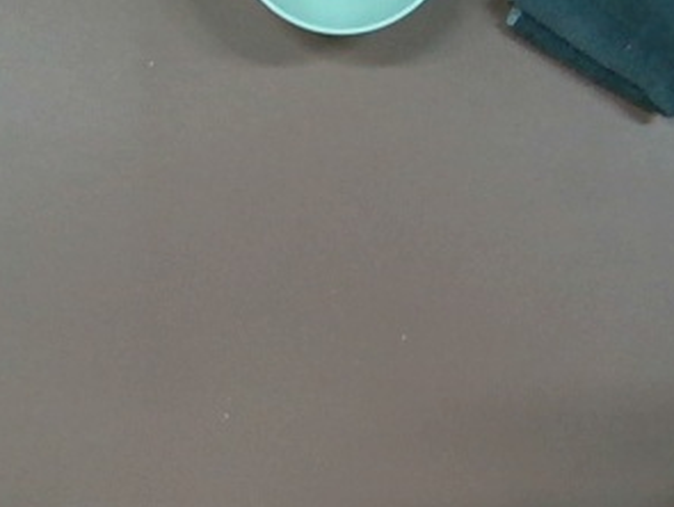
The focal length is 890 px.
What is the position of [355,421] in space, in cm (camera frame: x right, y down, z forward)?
(1.1, 10.3, 53.7)

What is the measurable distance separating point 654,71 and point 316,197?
0.200 metres

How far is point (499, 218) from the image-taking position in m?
0.535

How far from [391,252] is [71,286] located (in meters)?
0.192

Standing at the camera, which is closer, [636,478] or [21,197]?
[21,197]

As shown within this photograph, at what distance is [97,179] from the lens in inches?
20.40

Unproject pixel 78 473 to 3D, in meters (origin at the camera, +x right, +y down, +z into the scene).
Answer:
(-0.160, 0.136, 0.528)

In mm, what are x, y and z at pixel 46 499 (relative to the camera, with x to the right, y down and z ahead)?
(-181, 153, 527)

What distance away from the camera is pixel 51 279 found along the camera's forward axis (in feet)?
1.705

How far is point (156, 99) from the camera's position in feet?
1.699

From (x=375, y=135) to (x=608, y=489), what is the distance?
26.2cm

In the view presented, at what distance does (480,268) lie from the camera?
0.536 m

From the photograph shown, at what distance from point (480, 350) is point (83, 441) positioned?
249 mm

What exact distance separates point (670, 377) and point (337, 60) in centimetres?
27.7

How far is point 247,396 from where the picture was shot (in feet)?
1.744

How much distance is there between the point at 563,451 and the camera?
1.794ft

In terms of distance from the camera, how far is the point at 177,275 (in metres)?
0.525

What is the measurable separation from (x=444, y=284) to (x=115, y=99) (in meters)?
0.221

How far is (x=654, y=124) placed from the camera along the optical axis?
539 millimetres

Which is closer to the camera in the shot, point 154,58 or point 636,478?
point 154,58
